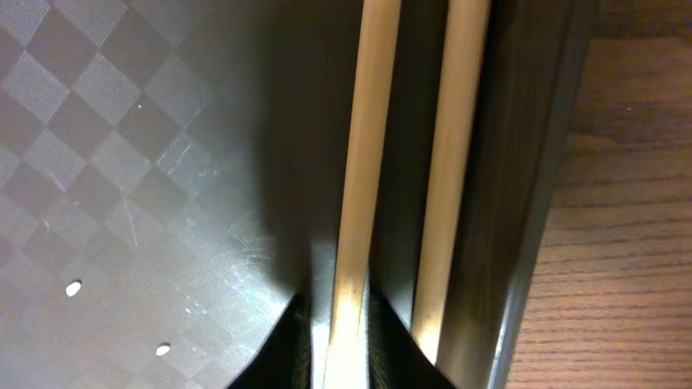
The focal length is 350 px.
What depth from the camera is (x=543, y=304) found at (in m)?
0.098

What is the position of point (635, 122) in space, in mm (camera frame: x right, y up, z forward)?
(67, 16, 80)

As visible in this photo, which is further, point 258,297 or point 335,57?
point 258,297

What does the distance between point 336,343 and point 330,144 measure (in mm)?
54

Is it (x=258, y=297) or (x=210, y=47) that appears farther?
(x=258, y=297)

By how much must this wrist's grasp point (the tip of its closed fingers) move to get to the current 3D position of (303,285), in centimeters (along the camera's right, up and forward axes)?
(-1.1, 0.9, 0.3)

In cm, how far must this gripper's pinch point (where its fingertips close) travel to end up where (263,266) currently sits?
2.6

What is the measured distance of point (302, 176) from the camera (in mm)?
87

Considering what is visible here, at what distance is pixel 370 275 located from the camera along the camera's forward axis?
0.094 metres

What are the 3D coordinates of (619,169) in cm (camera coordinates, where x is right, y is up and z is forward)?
(6.7, 0.6, 8.4)

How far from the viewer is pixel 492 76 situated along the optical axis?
77mm

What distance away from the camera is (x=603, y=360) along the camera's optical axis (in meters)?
0.103

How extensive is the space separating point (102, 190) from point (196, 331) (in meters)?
0.048

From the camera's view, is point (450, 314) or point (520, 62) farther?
point (450, 314)

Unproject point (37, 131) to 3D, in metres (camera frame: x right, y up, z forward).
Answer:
(-0.077, 0.015, 0.087)

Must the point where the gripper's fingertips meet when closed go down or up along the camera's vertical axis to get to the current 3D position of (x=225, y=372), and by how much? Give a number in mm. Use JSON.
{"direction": "down", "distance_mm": 22}

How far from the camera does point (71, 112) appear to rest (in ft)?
0.279

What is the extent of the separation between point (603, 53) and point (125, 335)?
0.487 feet

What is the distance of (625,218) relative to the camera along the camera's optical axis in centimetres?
8.8

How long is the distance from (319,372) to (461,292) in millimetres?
52

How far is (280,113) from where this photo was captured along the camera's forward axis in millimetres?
82

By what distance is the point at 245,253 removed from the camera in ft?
0.312

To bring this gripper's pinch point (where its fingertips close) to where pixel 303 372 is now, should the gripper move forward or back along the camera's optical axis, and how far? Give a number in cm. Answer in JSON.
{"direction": "back", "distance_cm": 2.5}

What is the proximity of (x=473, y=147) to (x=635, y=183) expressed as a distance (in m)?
0.041

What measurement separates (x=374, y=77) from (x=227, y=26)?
34 millimetres
